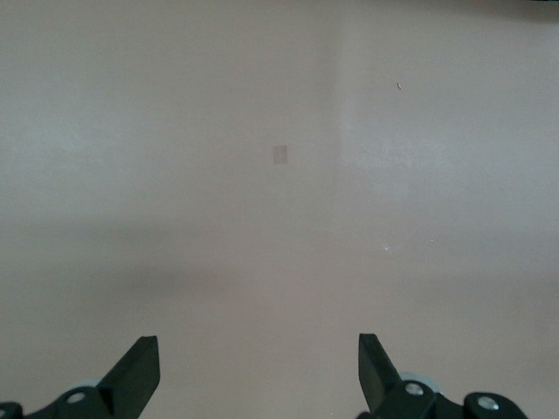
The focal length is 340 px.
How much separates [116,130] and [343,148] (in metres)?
0.375

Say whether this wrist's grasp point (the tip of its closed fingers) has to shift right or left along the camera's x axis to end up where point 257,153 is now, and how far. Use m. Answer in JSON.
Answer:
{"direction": "left", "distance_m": 0.031}

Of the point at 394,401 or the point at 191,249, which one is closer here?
the point at 394,401

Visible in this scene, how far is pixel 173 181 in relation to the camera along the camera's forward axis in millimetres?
561

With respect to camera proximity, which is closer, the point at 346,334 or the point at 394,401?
the point at 394,401

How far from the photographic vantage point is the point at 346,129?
56.7 cm

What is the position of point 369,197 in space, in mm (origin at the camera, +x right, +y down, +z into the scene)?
(150, -27, 581)

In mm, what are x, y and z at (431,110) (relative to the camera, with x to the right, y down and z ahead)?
(253, -175, 572)

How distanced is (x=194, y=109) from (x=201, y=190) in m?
0.133

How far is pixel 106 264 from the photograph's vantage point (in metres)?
0.568

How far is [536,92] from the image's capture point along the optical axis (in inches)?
22.76

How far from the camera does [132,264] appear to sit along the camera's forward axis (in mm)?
571

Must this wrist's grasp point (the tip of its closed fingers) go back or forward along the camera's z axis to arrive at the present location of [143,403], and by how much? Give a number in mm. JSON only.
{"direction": "back", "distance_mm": 30}

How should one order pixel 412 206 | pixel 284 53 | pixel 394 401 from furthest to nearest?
pixel 412 206 → pixel 284 53 → pixel 394 401

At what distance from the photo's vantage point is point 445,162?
58.2 cm

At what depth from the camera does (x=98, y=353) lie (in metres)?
0.583

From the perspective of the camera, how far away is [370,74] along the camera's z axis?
0.560 metres

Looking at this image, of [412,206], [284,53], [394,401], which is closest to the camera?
[394,401]

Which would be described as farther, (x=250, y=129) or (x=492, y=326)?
(x=492, y=326)

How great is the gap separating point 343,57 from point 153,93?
0.317 m

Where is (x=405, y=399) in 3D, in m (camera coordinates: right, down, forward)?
(0.036, 0.055, 0.099)

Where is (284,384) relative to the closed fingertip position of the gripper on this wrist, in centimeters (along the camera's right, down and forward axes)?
(1.4, 24.7, 44.4)

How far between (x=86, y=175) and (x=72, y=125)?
8.2 centimetres

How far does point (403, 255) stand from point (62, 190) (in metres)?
0.586

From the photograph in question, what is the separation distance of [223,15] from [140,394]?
0.563 m

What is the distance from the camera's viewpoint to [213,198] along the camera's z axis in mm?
567

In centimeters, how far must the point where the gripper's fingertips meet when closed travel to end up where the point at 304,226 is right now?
42.0
